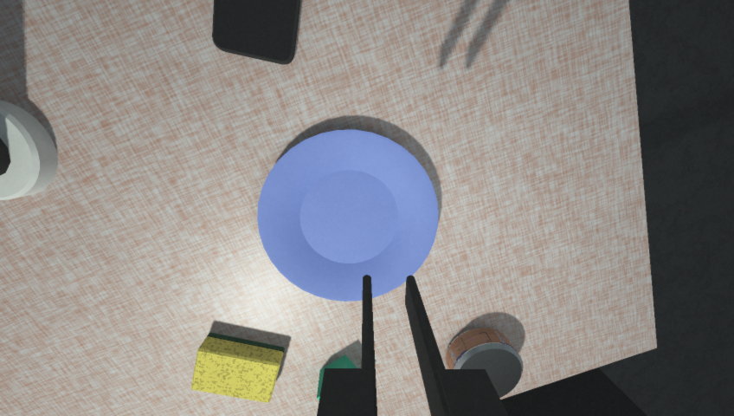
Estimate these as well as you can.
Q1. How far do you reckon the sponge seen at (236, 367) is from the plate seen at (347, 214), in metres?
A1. Around 0.213 meters.

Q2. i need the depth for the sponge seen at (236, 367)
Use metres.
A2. Around 0.323 meters.

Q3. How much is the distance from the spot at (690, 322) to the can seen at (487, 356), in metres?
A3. Around 2.075 meters.

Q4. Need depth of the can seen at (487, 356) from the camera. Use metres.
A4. Around 0.330 meters.

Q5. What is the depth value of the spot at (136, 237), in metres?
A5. Around 0.303 meters.

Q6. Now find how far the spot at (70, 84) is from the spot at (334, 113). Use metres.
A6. Around 0.238 meters.

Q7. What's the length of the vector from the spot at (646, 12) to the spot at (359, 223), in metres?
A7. Around 1.564 meters.

